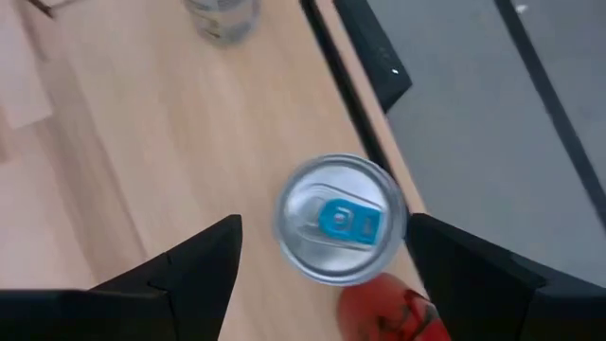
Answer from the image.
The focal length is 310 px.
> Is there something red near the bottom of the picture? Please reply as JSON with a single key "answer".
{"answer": "yes"}
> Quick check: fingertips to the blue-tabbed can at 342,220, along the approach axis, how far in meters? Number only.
0.012
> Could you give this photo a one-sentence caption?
A gripper's black fingers straddle a can with a blue tab on a light wooden surface.
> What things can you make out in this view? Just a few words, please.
can, red object, black gripper fingers, wooden surface, grey floor
